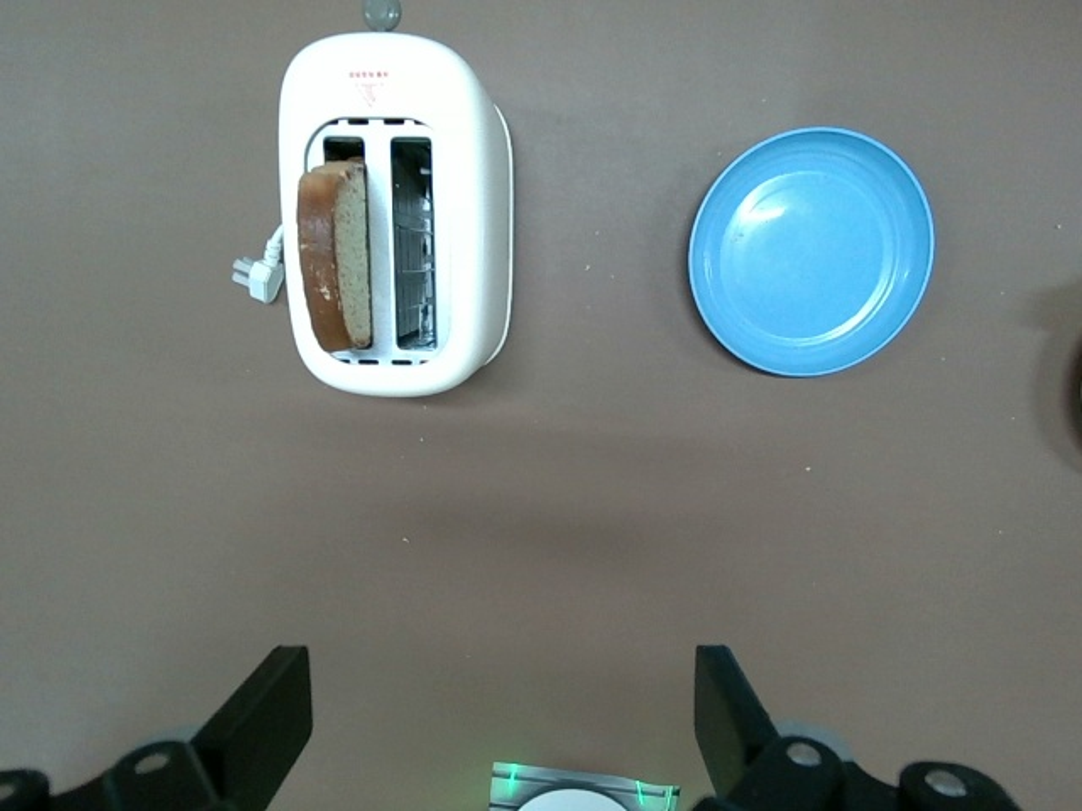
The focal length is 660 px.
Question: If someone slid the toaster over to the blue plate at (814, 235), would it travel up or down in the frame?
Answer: Down.

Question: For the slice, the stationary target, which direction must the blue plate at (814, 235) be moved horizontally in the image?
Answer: Left.

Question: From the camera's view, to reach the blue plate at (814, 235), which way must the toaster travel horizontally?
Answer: Right.

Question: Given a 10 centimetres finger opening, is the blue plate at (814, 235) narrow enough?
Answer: No.

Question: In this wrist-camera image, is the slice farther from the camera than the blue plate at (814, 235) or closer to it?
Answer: Closer.

